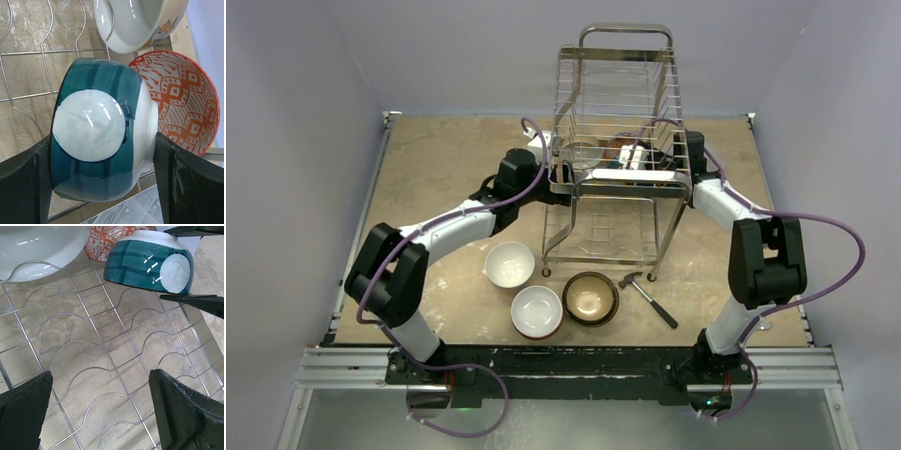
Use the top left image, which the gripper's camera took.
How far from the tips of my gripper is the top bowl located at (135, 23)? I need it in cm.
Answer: 14.6
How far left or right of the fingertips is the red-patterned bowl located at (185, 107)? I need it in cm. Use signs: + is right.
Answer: 9.2
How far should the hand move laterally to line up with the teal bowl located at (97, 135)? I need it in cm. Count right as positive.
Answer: -0.4
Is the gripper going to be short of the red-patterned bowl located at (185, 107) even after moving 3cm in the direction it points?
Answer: yes
